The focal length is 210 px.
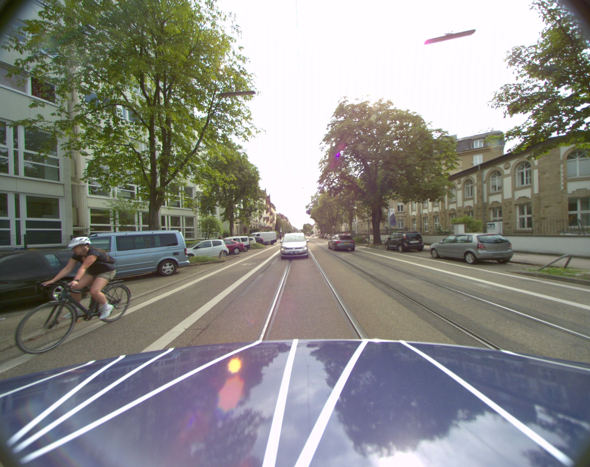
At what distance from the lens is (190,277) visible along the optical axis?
28.9 feet

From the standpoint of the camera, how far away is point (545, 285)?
6290 mm

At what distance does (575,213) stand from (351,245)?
53.4 ft

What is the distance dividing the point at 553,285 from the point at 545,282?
44 centimetres

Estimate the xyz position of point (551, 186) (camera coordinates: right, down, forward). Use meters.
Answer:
(19.03, -3.65, 15.42)

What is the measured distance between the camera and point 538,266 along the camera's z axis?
8.67 metres

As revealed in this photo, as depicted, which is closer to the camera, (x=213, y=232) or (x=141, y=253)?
(x=141, y=253)

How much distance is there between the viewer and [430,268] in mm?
9163

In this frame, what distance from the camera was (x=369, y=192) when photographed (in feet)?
74.4

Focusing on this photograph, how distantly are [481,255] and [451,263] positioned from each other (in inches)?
78.7

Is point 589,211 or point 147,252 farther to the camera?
point 589,211

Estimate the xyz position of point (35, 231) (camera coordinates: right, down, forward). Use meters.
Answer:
(-14.45, -0.22, 11.47)

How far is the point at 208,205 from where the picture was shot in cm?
2370

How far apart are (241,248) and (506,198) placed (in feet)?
80.3

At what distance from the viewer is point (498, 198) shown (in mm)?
19640

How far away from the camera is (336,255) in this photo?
49.6ft

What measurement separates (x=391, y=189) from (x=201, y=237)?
2679 centimetres

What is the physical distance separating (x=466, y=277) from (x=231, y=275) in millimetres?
9097

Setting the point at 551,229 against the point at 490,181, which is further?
the point at 490,181

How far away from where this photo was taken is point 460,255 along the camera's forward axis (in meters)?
10.2

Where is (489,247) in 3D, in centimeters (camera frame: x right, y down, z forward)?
(844, 51, 907)

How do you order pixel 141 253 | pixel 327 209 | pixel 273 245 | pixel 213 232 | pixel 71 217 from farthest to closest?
pixel 327 209 → pixel 273 245 → pixel 213 232 → pixel 71 217 → pixel 141 253

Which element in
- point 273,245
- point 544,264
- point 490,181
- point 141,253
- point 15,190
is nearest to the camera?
point 141,253
